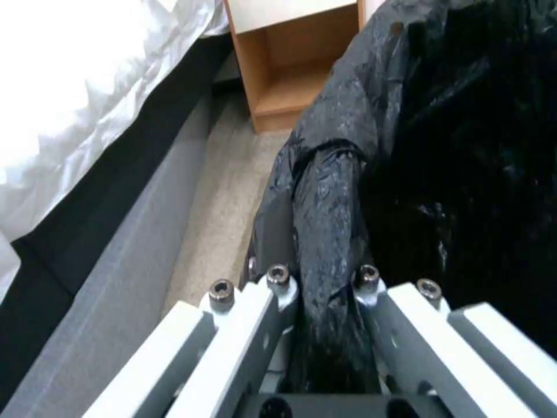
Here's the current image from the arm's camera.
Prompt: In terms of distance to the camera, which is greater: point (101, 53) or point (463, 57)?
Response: point (101, 53)

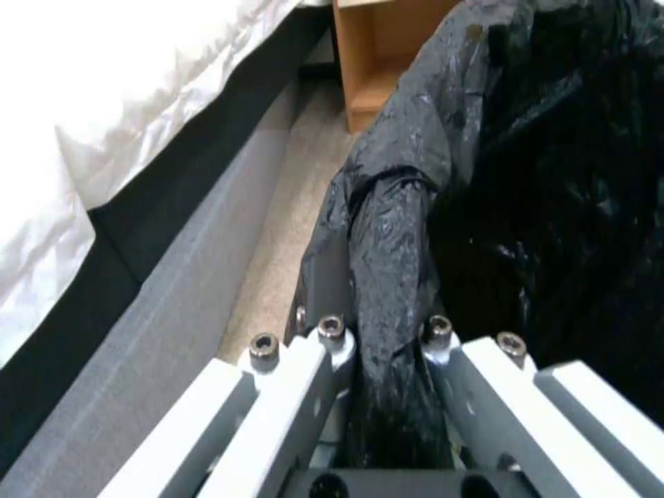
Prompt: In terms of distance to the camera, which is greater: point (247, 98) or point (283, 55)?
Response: point (283, 55)

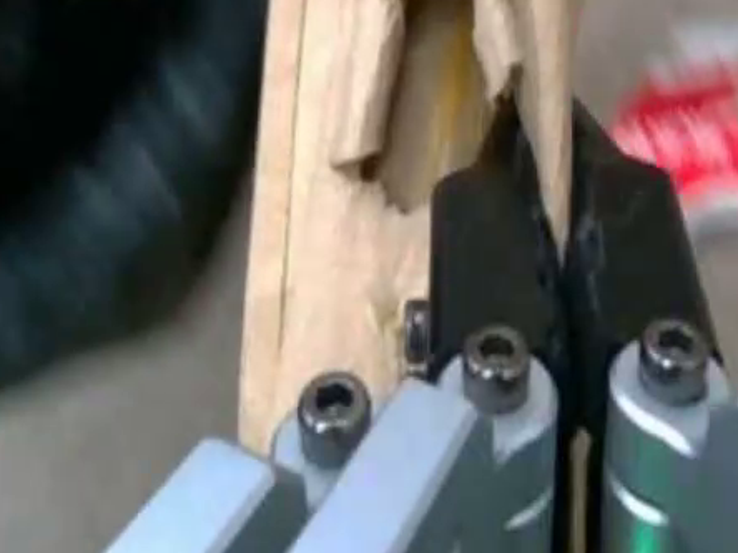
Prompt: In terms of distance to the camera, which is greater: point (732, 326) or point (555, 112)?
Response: point (732, 326)

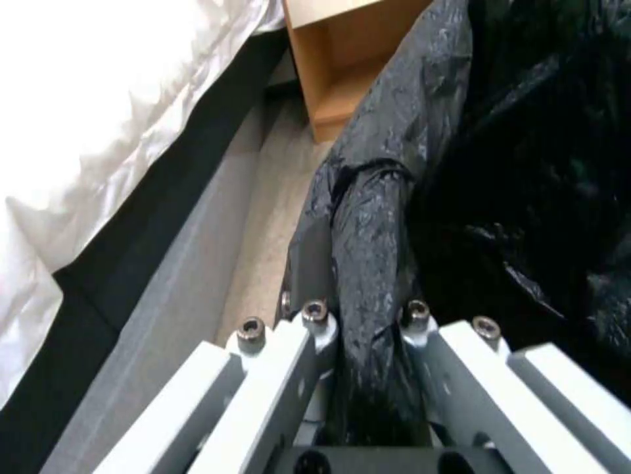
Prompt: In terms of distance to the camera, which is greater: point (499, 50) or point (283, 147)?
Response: point (283, 147)

